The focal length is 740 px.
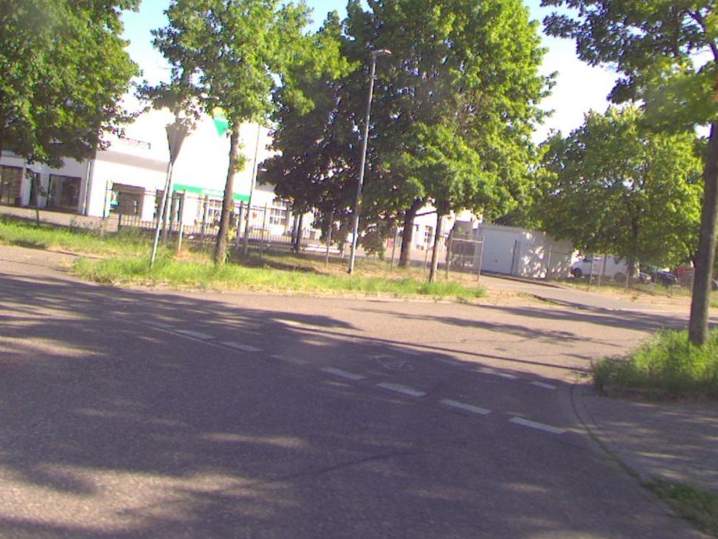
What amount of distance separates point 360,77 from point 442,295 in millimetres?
9221

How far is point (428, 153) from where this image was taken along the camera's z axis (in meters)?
21.6

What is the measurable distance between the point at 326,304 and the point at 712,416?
28.6ft

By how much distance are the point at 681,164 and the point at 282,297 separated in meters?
28.6

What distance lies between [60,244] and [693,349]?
1414cm

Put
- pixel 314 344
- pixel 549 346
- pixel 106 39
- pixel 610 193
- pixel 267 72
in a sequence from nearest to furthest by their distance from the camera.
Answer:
pixel 314 344
pixel 549 346
pixel 267 72
pixel 106 39
pixel 610 193

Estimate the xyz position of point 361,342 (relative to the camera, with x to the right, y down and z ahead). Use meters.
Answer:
(0.04, 0.99, 10.52)

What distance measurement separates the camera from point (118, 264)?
15.8 m

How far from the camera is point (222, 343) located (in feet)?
28.6

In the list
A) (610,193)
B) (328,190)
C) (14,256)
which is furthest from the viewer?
(610,193)

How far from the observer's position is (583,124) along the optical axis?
43.1m

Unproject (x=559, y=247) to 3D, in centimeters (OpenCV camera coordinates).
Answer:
(1181, -128, 4333)

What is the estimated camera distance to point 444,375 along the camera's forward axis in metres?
8.78

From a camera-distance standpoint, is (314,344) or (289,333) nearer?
(314,344)

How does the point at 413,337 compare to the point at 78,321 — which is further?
the point at 413,337

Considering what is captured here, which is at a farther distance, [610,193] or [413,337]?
[610,193]

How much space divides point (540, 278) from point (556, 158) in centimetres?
712

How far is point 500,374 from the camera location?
953cm

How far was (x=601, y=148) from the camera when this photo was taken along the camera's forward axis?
135ft

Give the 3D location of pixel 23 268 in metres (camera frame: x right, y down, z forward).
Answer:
(-6.41, -0.01, 14.11)

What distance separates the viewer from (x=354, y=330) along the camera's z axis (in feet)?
37.8

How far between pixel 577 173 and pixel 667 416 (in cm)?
3511

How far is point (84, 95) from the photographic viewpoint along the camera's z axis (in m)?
24.9
